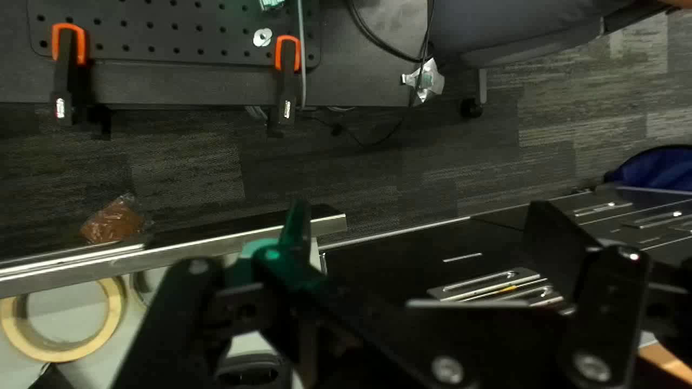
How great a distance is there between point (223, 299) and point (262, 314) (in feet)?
0.05

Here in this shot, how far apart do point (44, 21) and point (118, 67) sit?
78mm

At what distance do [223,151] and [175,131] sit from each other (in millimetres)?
149

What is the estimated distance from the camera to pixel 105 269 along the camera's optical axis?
38.4 cm

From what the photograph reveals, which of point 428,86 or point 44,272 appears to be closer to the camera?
point 44,272

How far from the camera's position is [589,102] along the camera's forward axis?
157.5 cm

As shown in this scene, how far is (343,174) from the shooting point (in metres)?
1.34

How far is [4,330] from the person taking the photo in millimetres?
384

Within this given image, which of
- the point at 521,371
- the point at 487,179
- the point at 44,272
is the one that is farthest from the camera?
the point at 487,179

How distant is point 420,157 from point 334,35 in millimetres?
920

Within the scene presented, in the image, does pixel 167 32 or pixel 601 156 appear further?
pixel 601 156

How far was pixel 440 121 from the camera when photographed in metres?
1.42

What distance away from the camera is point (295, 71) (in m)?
0.51

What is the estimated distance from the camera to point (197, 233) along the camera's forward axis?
0.45 metres

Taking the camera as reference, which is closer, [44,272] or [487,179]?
[44,272]

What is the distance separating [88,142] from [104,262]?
0.94m

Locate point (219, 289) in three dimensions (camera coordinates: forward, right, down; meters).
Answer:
(0.104, -0.034, 0.024)

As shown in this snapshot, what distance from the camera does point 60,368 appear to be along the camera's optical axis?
411mm

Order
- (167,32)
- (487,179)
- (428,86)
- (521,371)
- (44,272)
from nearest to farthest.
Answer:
(521,371) → (44,272) → (167,32) → (428,86) → (487,179)

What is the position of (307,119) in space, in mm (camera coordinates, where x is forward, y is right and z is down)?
(1295, -134, -251)

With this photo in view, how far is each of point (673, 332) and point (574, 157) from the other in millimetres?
1675

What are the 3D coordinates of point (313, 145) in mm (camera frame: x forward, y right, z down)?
(1306, -114, -169)

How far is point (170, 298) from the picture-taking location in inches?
3.69
